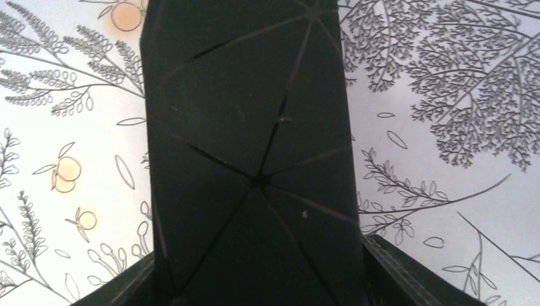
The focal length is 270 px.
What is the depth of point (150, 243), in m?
0.100
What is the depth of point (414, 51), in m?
0.097
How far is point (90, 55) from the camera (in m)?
0.101
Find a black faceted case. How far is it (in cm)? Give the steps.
Location: (254, 159)
Edges: (150, 157), (352, 148)
Span in pixels = sqrt((352 - 150)**2 + (157 - 148)**2) = 202 px
Physical span ~ 4.9 cm
Distance from the camera = focal length * physical span / span in pixels = 270 * 4.9 / 202 = 6.5 cm
